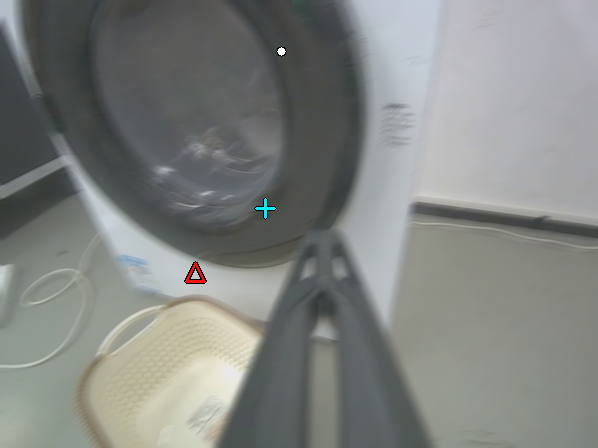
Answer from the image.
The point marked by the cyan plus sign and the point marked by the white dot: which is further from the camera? The point marked by the cyan plus sign
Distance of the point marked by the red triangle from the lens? 63.1 centimetres
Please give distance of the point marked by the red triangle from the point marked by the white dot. 47.4 centimetres
